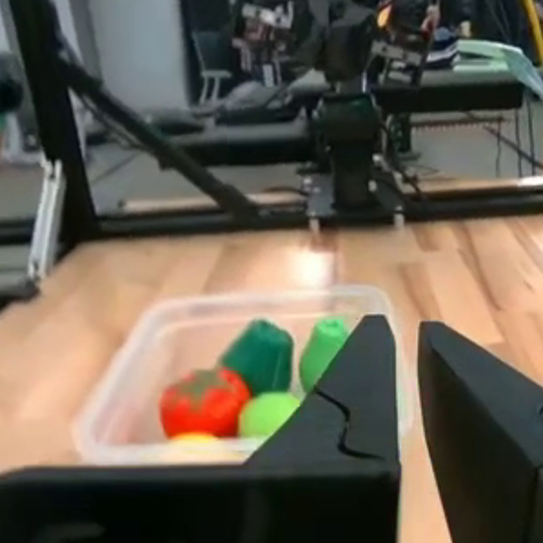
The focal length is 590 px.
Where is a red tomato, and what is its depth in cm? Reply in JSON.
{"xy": [204, 400], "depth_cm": 34.2}
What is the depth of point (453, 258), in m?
0.64
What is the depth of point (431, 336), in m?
0.10
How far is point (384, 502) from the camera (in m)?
0.04
